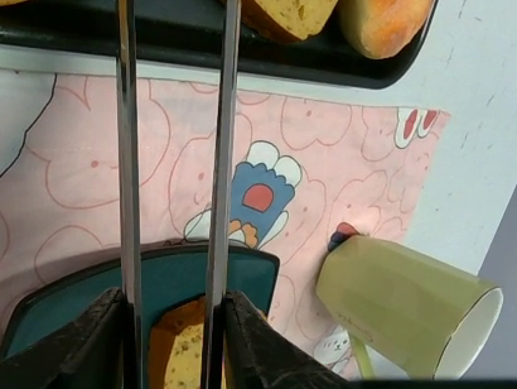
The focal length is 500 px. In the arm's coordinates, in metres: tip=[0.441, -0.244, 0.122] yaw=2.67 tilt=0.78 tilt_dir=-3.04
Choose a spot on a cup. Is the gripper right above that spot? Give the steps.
Cup: at (426, 315)
Spot straight below the gripper: (36, 200)
Offset right in the image ≈ 0.204 m
Offset up in the image ≈ -0.103 m
Image right, in the arm's axes = (cos(yaw), sin(yaw)) = (cos(2.67), sin(2.67)) = (-0.891, 0.454)
Image up, in the arm's axes = (-sin(yaw), cos(yaw)) = (-0.454, -0.891)
Move = offset right × image right + offset up × image up = 0.204 × (-0.891, 0.454) + (-0.103) × (-0.454, -0.891) = (-0.135, 0.184) m
Target = tip + move = (0.441, -0.244) + (-0.135, 0.184) = (0.306, -0.060) m
Distance to move = √((-0.135)² + 0.184²) = 0.228 m
Lined up (within 0.02 m)? 0.228 ≥ 0.02, so no
